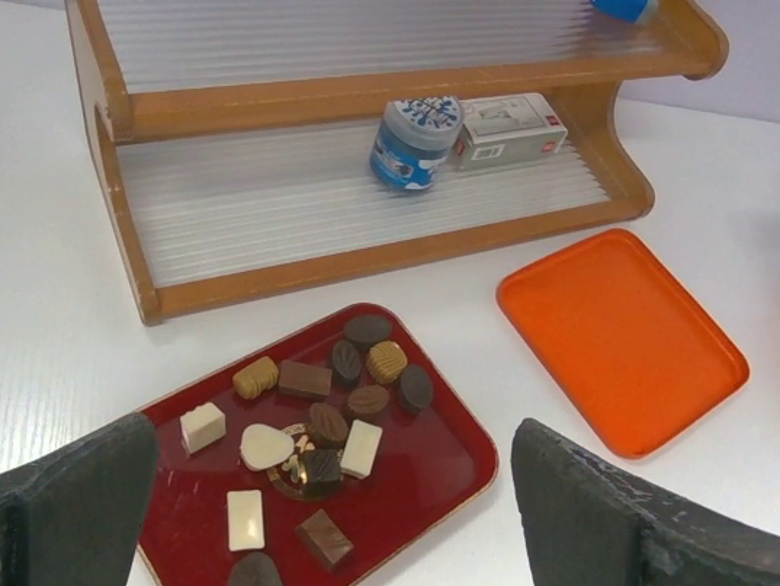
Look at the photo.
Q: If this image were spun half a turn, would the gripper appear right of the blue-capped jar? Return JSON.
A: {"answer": "yes"}
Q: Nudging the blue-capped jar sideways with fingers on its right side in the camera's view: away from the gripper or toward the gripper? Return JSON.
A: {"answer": "toward the gripper"}
